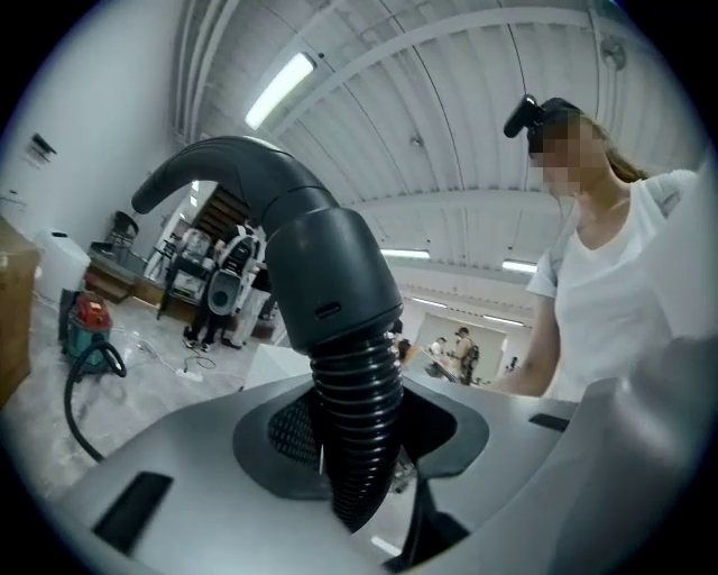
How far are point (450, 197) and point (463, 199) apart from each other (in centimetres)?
17.2

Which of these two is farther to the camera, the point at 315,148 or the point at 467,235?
the point at 467,235

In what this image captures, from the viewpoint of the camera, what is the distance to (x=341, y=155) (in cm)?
187.9

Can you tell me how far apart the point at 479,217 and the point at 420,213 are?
0.88 metres

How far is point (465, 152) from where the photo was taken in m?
1.24

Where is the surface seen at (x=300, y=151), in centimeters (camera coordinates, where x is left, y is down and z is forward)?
(82.2, -198.4, 195.6)

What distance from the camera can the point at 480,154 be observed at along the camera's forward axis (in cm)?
117.7

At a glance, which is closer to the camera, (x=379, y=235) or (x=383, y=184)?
(x=383, y=184)

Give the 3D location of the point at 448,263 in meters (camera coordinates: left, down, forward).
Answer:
(-1.971, -0.578, 3.424)

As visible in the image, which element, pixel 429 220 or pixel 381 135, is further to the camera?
pixel 429 220

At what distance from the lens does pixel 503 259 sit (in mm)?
2465

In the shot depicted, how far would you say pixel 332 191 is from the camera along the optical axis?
2.68m

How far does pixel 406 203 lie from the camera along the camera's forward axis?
214.5cm

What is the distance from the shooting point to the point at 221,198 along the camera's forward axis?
9.018ft

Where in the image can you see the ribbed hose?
(357, 449)

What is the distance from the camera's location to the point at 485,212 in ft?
5.95

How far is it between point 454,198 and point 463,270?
194.2cm

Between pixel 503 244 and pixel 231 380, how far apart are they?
3.95 meters

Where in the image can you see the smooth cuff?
(331, 281)
